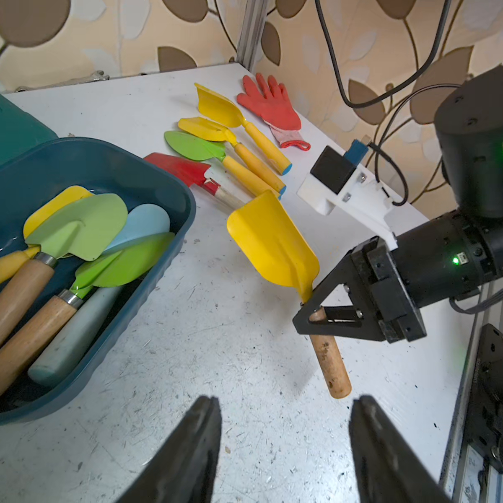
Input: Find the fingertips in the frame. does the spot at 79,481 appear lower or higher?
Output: Lower.
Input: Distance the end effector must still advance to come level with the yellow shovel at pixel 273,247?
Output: 16.0 centimetres.
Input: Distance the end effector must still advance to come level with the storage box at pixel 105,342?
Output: 9.6 centimetres.
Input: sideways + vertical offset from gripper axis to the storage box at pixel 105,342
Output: 13.6 centimetres to the left, 6.4 centimetres down.
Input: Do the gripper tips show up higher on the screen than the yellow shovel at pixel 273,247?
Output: No.
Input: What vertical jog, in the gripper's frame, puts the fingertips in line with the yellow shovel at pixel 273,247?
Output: 2.2 centimetres down.
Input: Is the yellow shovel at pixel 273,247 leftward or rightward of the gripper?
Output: Left.
